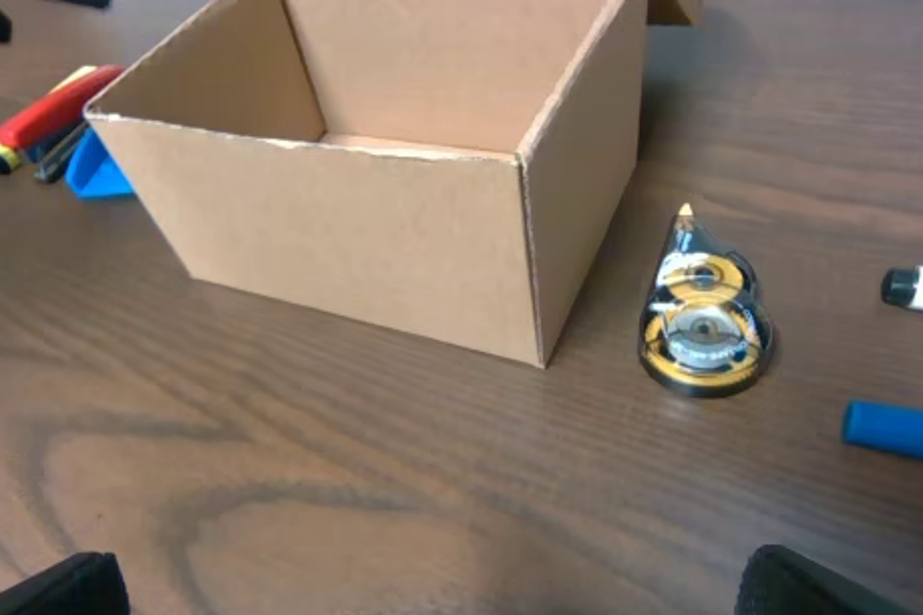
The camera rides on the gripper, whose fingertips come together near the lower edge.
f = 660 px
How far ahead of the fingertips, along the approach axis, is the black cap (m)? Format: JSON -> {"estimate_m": 0.159}
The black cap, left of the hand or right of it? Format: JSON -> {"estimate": "right"}
